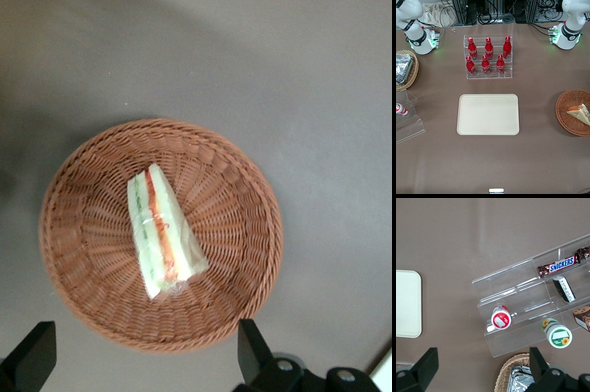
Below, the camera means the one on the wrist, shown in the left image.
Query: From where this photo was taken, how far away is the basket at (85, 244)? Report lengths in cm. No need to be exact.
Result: I'd say 42cm.
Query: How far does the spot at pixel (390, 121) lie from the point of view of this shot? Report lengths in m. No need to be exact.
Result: Around 0.40m.
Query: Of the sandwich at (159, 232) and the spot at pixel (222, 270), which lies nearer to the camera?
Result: The sandwich at (159, 232) is in front.
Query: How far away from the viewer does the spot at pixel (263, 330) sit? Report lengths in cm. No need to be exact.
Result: The spot at pixel (263, 330) sits about 46cm away.
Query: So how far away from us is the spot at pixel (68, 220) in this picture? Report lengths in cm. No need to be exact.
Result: 40cm from the camera.
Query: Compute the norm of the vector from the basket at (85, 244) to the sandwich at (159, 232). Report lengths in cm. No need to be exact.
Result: Roughly 15cm in a straight line.
